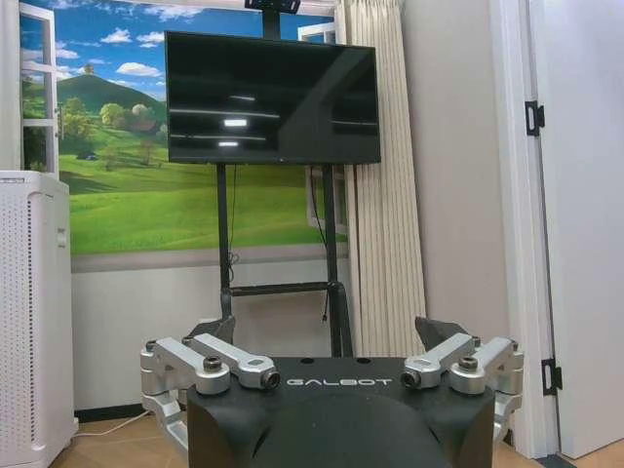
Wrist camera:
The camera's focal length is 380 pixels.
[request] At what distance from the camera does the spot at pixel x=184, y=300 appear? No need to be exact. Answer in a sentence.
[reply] Seen from the camera, the spot at pixel x=184, y=300 lies at a depth of 72 inches.
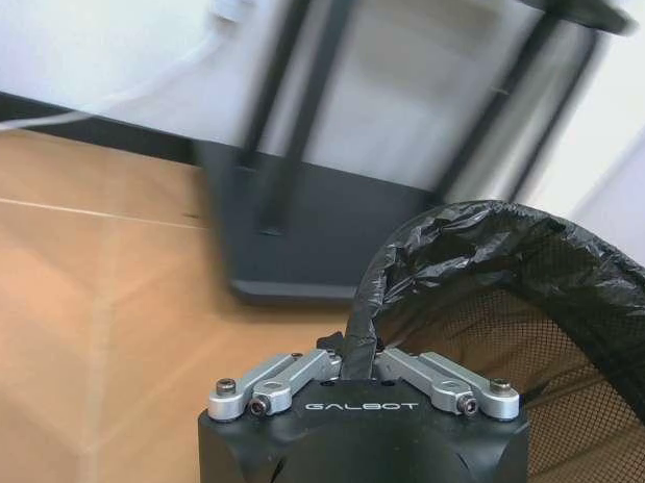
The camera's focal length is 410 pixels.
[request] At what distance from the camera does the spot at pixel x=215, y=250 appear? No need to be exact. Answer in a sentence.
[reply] Seen from the camera, the spot at pixel x=215, y=250 lies at a depth of 29 inches.
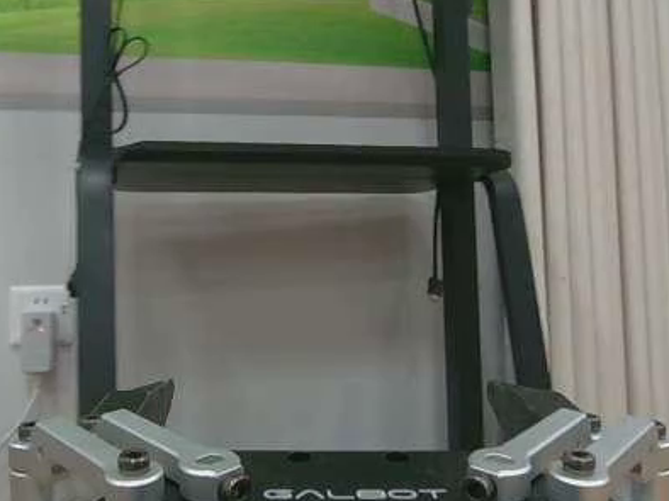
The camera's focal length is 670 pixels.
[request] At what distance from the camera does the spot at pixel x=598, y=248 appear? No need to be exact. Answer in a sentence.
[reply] Seen from the camera, the spot at pixel x=598, y=248 lies at a depth of 40 inches.
